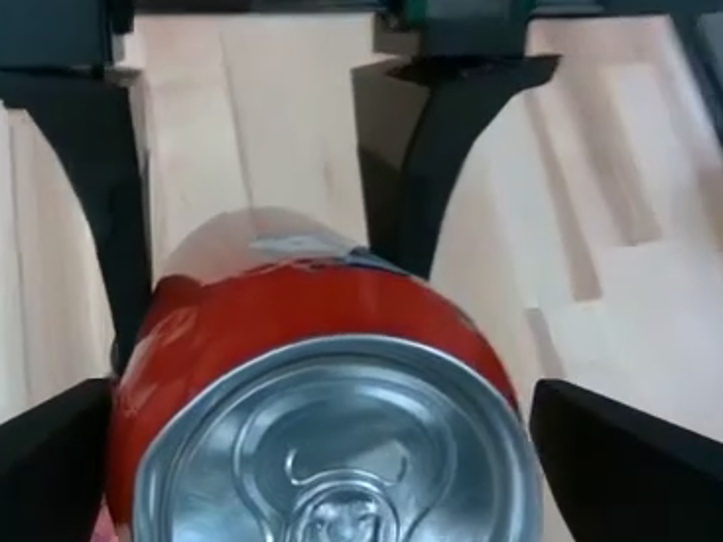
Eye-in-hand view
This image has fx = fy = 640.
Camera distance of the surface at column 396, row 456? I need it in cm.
Around 8.5cm.
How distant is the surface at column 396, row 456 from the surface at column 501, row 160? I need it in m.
I get 0.307m.
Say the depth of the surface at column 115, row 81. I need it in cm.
Somewhere near 11.8cm.
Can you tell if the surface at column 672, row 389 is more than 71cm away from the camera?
no
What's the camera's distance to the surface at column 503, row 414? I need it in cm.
It's 8.6cm away.
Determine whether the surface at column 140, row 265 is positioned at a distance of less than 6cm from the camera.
no
